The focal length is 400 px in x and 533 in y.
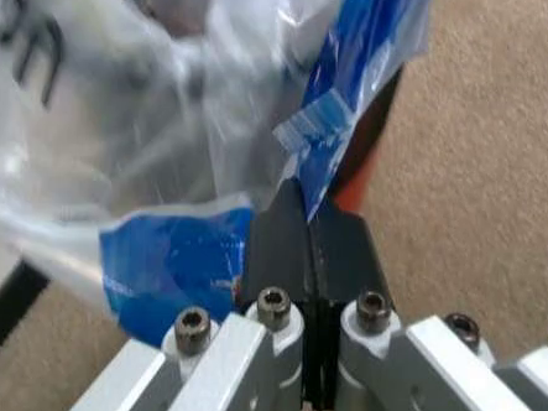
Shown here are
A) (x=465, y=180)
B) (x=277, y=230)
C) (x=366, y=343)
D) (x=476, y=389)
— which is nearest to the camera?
(x=476, y=389)

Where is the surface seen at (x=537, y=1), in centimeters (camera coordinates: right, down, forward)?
(34.5, -20.0, 52.9)

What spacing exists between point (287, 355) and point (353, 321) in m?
0.016

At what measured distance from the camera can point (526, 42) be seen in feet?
1.669

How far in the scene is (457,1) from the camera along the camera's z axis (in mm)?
567

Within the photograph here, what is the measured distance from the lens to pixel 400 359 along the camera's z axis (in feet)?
0.258

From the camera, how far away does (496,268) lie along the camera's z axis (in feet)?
1.340

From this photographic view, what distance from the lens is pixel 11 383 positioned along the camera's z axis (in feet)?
1.646

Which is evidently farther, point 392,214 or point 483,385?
point 392,214

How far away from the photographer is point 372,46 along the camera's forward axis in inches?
5.06

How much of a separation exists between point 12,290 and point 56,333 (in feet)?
0.231

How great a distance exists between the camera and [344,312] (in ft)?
0.305

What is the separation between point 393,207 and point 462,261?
84 mm

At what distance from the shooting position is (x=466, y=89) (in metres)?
0.504

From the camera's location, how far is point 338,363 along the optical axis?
0.098m

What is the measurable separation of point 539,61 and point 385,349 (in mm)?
528

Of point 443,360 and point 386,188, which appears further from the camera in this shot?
point 386,188

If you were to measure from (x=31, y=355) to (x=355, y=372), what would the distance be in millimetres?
548

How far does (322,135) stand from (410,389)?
0.235 ft

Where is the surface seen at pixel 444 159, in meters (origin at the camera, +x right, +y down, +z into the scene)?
(0.199, -0.040, 0.473)

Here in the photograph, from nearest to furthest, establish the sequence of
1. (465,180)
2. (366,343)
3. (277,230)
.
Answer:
1. (366,343)
2. (277,230)
3. (465,180)

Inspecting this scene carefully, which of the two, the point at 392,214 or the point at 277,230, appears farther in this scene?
the point at 392,214

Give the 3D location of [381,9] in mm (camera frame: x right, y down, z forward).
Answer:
(35, -47, 130)
